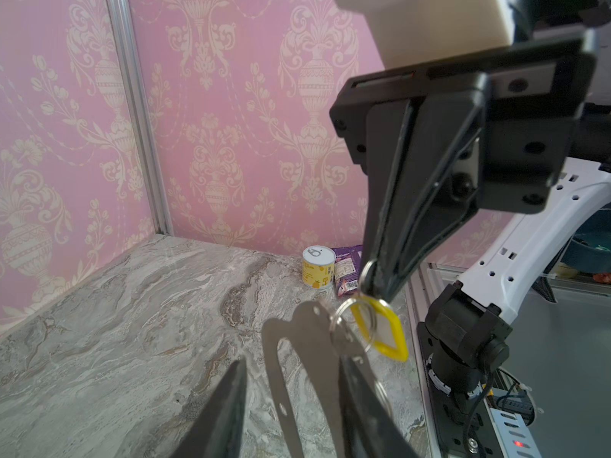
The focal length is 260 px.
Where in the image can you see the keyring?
(392, 336)

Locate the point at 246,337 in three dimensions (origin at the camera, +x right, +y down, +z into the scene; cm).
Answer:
(-10.7, 18.2, 46.2)

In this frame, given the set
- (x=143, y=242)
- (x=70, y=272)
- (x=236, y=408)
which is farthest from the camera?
(x=143, y=242)

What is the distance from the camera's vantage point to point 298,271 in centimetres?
63.7

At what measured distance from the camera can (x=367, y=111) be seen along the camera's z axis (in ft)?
0.426

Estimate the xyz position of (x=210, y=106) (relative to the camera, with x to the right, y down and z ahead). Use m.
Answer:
(-0.243, -0.294, 0.642)

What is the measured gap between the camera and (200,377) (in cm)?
39.5

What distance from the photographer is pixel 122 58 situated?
60.4cm

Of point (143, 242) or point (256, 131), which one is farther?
point (143, 242)

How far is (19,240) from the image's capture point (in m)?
0.464

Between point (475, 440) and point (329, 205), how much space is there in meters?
0.488

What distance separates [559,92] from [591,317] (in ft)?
2.233

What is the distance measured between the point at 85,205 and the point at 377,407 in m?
0.746

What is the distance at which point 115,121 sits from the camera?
0.621m

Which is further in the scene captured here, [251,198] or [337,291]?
[251,198]

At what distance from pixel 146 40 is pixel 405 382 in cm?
87.3

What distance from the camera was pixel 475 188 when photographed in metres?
0.126

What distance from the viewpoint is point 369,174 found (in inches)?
4.54
